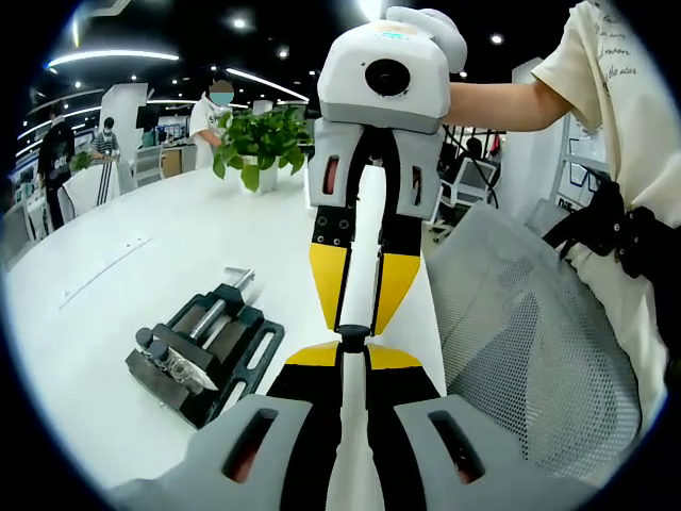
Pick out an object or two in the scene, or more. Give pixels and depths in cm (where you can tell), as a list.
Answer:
- dark metal vise (202,357): 14.0 cm
- mesh chair (521,319)

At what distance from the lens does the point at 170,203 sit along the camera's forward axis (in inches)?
21.64

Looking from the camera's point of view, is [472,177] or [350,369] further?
[472,177]

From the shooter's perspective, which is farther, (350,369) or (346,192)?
(350,369)

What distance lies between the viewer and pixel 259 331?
22.1 centimetres

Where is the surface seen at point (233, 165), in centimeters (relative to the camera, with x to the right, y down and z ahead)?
(-37.0, -26.4, 62.4)

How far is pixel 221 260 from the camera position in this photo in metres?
0.340

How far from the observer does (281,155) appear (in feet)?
2.165

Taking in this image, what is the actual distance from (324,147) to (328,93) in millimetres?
36

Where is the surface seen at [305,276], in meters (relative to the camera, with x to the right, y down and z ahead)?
(-0.065, 0.043, 0.339)

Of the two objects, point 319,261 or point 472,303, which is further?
point 472,303

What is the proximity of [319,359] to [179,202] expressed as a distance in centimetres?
73.9

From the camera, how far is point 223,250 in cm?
36.7

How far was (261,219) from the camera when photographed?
1.670 feet

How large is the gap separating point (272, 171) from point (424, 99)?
0.696 meters

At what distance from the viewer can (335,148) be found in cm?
13.0

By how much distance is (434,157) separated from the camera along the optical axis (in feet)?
0.410

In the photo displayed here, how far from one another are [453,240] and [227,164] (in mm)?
677
